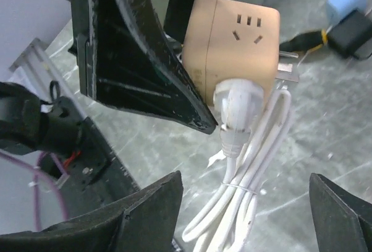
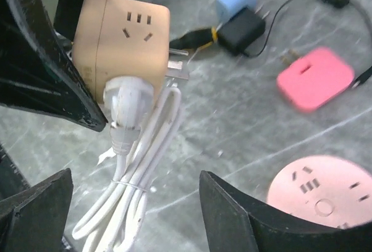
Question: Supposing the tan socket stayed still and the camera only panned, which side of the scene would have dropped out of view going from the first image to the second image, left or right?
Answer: Left

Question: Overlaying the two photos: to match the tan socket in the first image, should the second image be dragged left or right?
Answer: Right

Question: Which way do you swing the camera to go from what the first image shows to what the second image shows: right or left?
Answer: Right

